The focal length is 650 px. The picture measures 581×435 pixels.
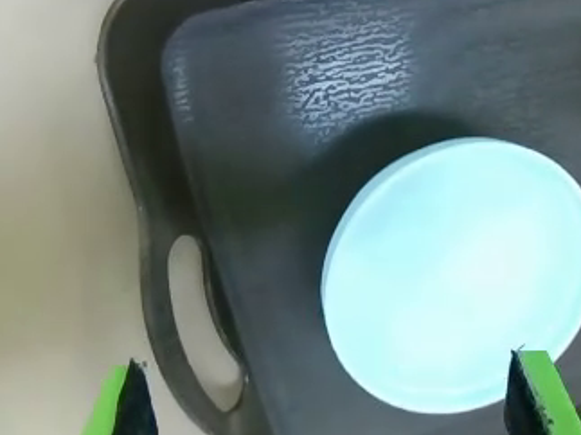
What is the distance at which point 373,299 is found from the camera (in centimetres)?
23.4

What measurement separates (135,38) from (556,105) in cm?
18.5

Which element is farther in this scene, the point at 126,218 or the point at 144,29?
the point at 126,218

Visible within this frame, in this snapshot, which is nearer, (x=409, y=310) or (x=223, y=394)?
(x=409, y=310)

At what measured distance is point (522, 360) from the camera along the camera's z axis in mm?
127

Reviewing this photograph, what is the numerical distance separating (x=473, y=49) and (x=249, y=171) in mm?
108

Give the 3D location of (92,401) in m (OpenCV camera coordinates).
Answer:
(-0.097, 0.088, 0.298)

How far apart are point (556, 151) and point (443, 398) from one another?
0.125m

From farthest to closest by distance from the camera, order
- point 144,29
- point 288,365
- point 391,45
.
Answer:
point 288,365, point 391,45, point 144,29

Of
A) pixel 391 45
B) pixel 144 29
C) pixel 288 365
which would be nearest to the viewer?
pixel 144 29

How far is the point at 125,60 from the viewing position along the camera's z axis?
0.758ft

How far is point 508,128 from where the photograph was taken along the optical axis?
27.7 centimetres

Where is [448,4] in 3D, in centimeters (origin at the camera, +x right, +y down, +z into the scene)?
(6.5, -8.9, 25.7)

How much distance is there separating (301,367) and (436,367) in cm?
7.6

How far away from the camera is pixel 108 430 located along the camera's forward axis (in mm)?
116

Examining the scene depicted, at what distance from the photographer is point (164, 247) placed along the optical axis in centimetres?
25.3

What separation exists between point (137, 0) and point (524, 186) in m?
0.156

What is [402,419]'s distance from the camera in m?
0.321

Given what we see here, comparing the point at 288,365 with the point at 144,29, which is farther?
the point at 288,365

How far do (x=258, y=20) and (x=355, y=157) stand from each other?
70 mm

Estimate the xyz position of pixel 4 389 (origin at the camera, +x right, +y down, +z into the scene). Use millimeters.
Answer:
(-140, 83, 290)

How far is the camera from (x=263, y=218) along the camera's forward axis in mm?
276

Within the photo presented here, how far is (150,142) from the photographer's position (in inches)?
9.67
